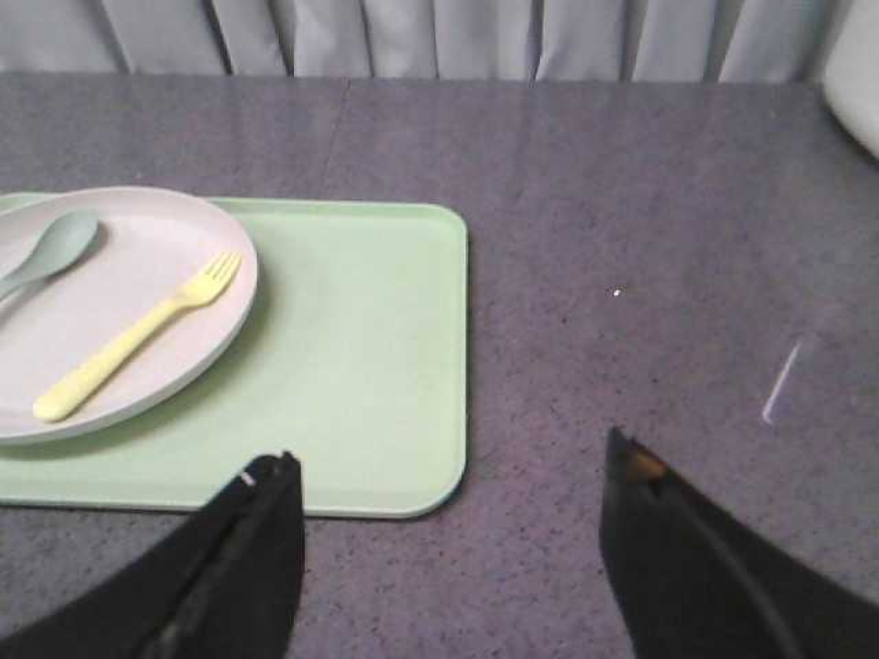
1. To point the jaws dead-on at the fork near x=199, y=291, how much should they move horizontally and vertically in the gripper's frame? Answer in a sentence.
Aligning the claw with the fork near x=199, y=291 in the gripper's own frame takes 16.3 centimeters to the left and 7.5 centimeters down.
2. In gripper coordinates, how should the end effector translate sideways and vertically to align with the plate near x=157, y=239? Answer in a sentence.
Move 21.0 centimeters to the left and 5.3 centimeters down.
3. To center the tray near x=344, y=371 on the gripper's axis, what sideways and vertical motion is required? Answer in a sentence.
To center the tray near x=344, y=371 on the tool axis, the gripper moves 6.0 centimeters to the left and 10.6 centimeters down.
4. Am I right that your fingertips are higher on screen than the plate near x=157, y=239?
No.
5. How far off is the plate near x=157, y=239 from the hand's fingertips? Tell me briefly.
Approximately 44.4 centimeters.
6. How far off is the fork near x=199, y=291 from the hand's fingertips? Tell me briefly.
Approximately 37.6 centimeters.
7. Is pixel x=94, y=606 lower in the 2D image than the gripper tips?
Yes.
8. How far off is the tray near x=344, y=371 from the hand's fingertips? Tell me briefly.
Approximately 29.9 centimeters.
